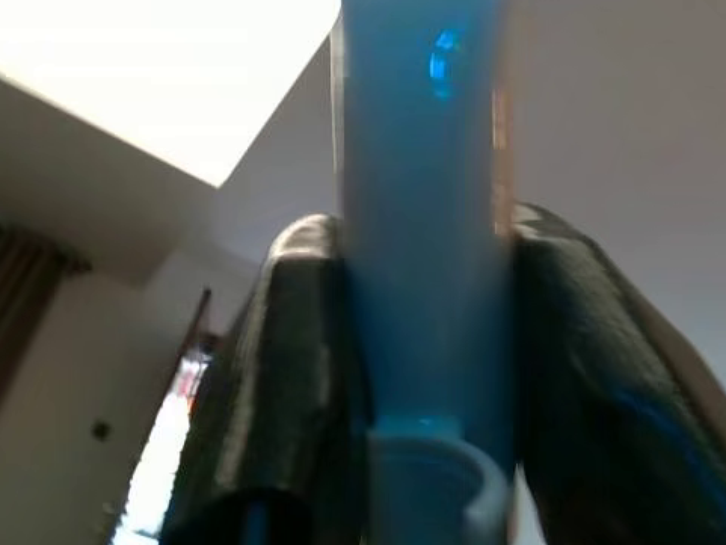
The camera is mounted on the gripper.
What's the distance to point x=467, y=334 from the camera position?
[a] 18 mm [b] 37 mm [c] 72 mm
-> c
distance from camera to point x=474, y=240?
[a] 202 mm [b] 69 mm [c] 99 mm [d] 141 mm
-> b
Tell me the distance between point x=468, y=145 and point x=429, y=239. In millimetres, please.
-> 11 mm
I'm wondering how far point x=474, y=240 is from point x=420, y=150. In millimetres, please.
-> 12 mm
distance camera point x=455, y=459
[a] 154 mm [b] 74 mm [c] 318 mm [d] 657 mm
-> b
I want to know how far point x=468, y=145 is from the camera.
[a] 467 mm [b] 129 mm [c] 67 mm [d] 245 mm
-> c
